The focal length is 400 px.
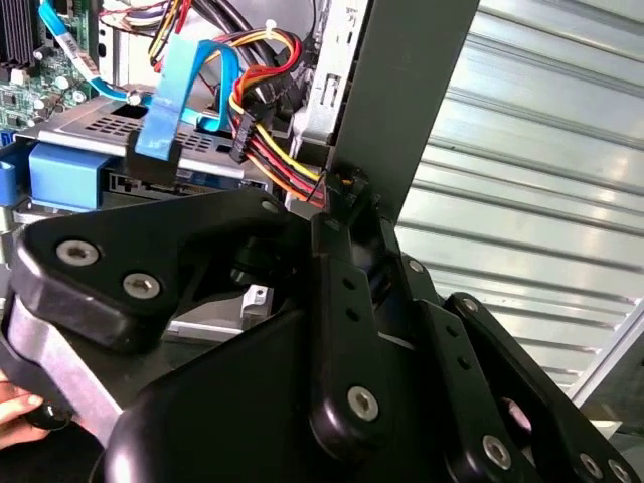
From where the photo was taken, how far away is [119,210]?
8.2 centimetres

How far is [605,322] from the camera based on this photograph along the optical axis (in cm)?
46.0

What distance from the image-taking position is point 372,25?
135mm

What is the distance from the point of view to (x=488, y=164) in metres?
0.351

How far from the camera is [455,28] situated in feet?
0.450

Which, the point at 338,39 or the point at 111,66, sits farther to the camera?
the point at 111,66

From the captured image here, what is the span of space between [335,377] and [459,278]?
37.3 centimetres

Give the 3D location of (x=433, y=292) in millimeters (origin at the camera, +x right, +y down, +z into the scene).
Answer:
(34, 16, 120)

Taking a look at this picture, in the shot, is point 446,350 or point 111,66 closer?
point 446,350

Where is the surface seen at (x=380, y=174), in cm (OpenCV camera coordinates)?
(2.5, -2.6, 16.3)

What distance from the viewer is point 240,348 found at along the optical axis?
73mm

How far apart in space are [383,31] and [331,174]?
5.4 cm

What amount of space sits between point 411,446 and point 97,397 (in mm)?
53

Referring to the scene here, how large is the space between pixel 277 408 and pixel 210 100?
26.9 centimetres

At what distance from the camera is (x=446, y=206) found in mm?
368

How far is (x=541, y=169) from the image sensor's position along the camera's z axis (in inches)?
14.06

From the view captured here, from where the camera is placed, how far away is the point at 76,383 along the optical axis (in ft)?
0.211

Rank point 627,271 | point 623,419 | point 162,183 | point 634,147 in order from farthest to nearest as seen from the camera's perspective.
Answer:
point 623,419
point 627,271
point 634,147
point 162,183

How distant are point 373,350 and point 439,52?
0.113m

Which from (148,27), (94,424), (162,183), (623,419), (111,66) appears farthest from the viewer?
(623,419)

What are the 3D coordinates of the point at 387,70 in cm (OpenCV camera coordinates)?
(2.4, -6.1, 14.3)

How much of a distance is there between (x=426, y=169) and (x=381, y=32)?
22.5 centimetres

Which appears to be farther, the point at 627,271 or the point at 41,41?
the point at 627,271
